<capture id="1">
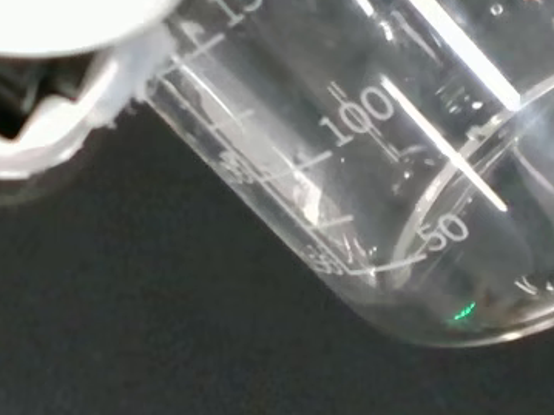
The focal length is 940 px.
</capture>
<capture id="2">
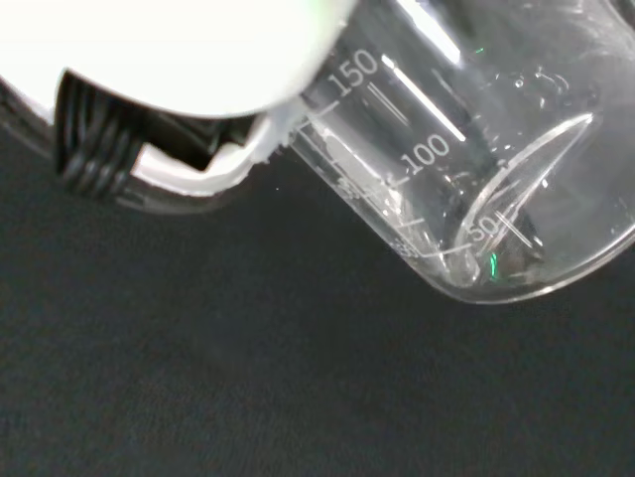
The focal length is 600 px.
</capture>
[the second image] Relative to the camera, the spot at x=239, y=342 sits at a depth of 10 in.
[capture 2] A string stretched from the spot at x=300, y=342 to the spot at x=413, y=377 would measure 2 in.
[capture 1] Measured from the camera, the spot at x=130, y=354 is 10 in away.
